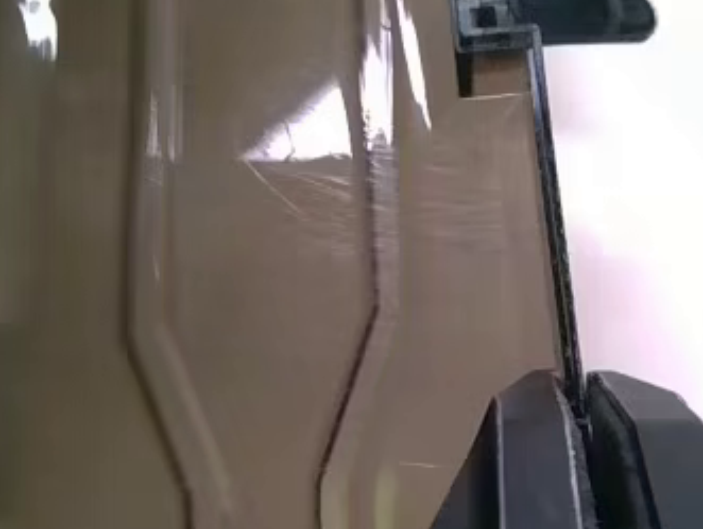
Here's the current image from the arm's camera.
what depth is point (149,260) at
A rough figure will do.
125 millimeters.
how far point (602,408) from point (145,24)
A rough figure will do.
97 millimeters.
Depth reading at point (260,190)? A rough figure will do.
127 millimeters.
